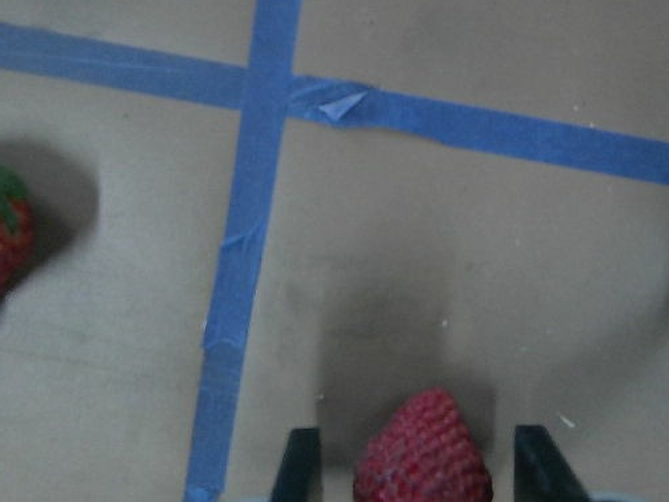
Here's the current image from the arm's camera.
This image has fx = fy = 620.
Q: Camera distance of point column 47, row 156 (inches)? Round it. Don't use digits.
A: six inches
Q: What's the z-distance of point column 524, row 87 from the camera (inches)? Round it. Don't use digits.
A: six inches
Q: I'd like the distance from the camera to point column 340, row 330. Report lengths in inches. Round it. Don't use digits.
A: six inches
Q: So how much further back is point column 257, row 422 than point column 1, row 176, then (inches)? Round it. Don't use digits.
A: one inch
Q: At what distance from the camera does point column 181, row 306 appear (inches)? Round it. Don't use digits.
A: six inches
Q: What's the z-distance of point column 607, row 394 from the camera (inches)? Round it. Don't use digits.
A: six inches
